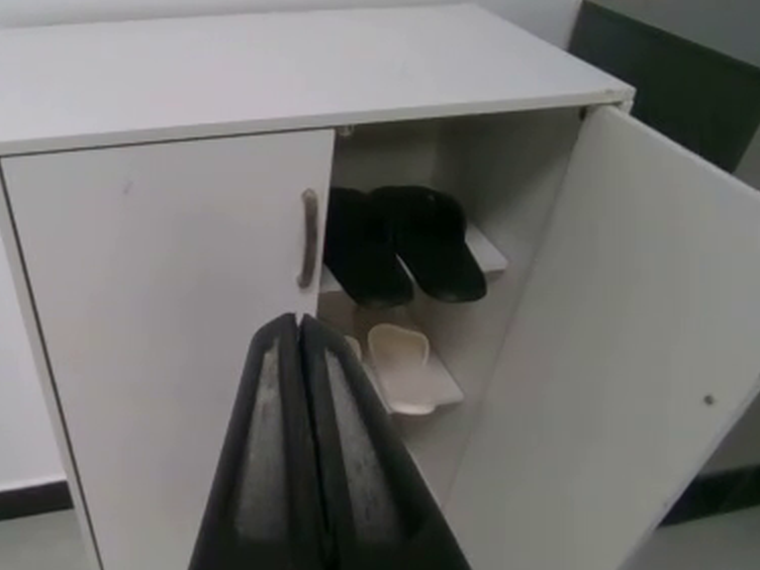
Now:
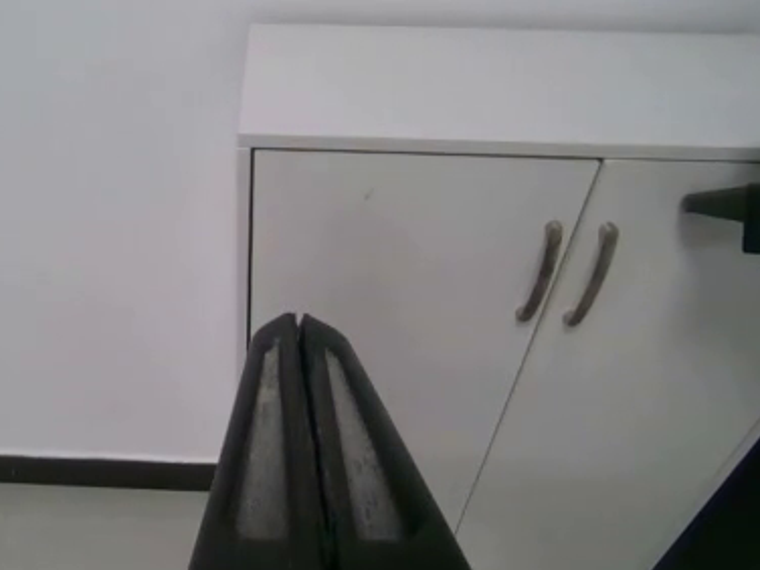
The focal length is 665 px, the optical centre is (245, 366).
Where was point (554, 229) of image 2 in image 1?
[310, 197]
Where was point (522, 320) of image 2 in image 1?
[303, 286]
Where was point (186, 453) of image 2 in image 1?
[34, 478]
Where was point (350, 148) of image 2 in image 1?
[94, 144]
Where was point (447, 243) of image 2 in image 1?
[214, 225]
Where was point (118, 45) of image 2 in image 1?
out of view
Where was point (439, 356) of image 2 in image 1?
[236, 335]
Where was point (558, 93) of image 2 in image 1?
[296, 70]
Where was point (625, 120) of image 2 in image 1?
[354, 89]
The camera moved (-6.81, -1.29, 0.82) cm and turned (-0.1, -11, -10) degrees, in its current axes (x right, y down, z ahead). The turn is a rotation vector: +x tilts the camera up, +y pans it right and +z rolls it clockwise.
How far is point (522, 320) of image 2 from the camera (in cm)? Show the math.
Match in image 1: (303, 286)
Lens distortion: small
With the camera's turn undone = (303, 286) rotated by (0.1, 11, 10) degrees = (449, 305)
Disparity in x = 449 - 522 = -73 px
Pixels from centre = 449 - 245 = 204 px
Depth = (focal length * move right - pixels from centre * move ahead) / disparity = (665 * (-6.81) - 204 * 0.82) / (-73) = (-4528.65 - 167.28) / (-73) = -4695.93 / (-73) = 64.3 cm
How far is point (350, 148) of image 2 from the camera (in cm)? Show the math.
Match in image 1: (94, 144)
Lens distortion: small
With the camera's turn undone = (94, 144) rotated by (0.1, 11, 10) degrees = (263, 135)
Disparity in x = 263 - 350 = -87 px
Pixels from centre = 263 - 245 = 18 px
Depth = (focal length * move right - pixels from centre * move ahead) / disparity = (665 * (-6.81) - 18 * 0.82) / (-87) = (-4528.65 - 14.76) / (-87) = -4543.41 / (-87) = 52.2 cm
